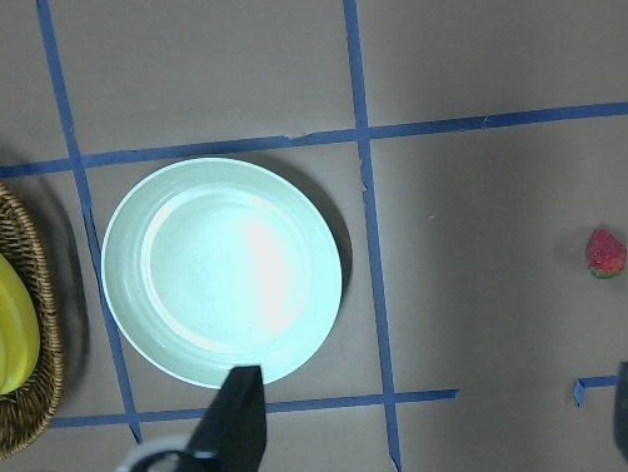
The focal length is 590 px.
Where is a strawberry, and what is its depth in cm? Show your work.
Location: (604, 249)
Edges: (588, 243), (621, 270)
Size in the image = √((621 − 588)² + (270 − 243)²) = 43 px
Physical size ≈ 3.3 cm
Distance = focal length × physical size ÷ size in the image = 590 × 3.3 ÷ 43 = 45.3 cm
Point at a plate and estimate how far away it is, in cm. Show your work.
Location: (220, 268)
Edges: (101, 272), (340, 272)
Size in the image = 340 − 101 = 239 px
Physical size ≈ 19.6 cm
Distance = focal length × physical size ÷ size in the image = 590 × 19.6 ÷ 239 = 48.4 cm
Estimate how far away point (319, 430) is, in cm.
53.5
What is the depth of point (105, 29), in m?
0.457
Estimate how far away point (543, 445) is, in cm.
53.5
